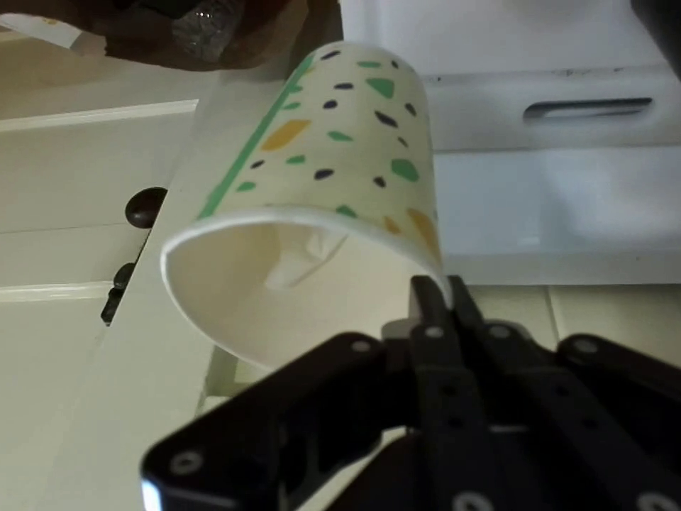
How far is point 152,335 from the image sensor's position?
37.4cm

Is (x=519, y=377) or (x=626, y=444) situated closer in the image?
(x=626, y=444)

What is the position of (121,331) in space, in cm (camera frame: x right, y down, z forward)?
(-16.1, 5.6, 38.2)

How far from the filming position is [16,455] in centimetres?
47.7

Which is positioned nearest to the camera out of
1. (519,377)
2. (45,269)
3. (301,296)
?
(519,377)

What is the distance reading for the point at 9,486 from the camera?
1.499 feet

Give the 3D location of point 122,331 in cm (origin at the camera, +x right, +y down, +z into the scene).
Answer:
(-16.0, 5.6, 38.2)

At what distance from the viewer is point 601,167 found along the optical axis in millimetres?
333

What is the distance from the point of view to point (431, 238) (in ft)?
0.510

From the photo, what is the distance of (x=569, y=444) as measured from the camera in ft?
0.272

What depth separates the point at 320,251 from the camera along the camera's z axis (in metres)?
0.217

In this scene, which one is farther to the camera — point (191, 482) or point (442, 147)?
point (442, 147)

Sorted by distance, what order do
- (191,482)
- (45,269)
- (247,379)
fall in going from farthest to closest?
(45,269) → (247,379) → (191,482)

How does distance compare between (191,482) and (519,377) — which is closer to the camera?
(191,482)

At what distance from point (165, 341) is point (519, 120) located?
0.279 metres

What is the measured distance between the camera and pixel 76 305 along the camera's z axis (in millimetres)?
600

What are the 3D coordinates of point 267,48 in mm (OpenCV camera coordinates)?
(-71, -201, 506)

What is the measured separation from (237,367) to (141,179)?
0.467 metres

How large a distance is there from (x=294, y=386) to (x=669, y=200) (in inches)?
12.16

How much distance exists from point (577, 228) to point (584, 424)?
0.859 ft

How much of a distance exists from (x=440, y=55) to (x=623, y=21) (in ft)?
0.309

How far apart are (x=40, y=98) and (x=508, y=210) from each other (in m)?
0.946

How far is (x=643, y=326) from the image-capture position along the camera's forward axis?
0.342 meters
